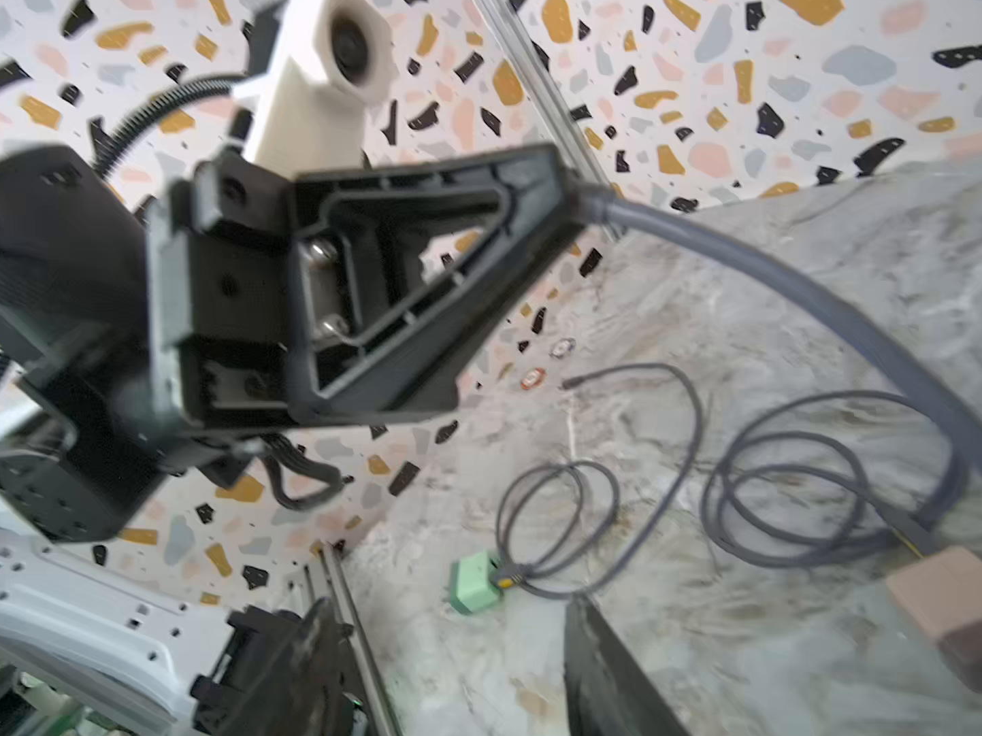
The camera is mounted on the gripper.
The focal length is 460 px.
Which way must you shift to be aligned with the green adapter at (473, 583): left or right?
right
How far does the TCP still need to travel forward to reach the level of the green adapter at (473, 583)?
226 mm
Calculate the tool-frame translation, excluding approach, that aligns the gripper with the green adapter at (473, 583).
17 mm to the right, 269 mm down
